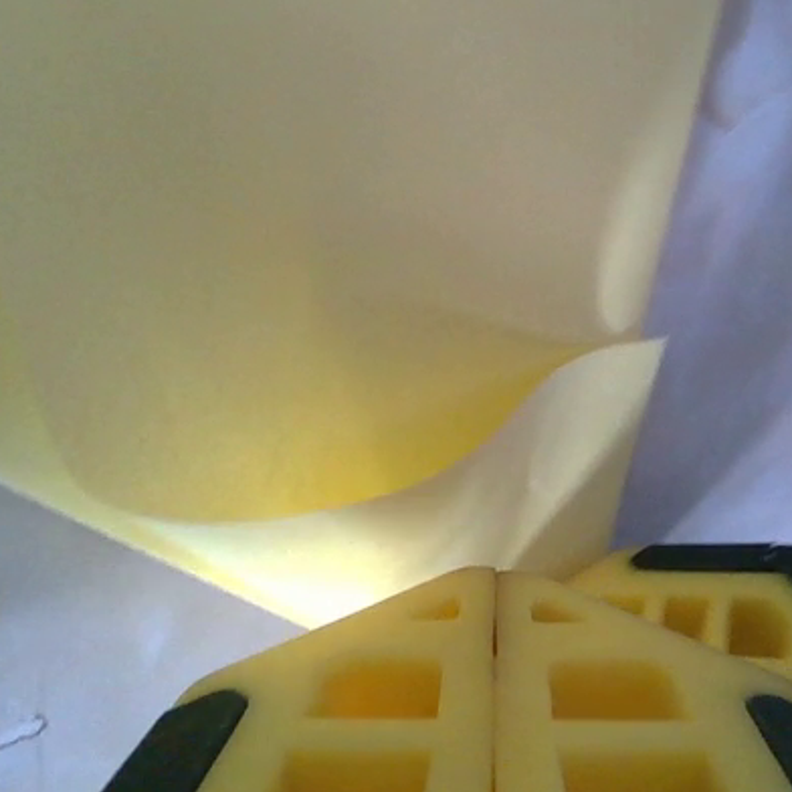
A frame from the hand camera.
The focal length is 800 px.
**Question:** Would a 0.046 m advance of the TCP along its approach vector fall short of the yellow paper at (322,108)?
**Answer:** no

**Question:** What two moves in the plane perpendicular to the gripper's axis would put the TCP in line with the yellow paper? No need to be exact.
**Answer:** 0.02 m left and 0.05 m up

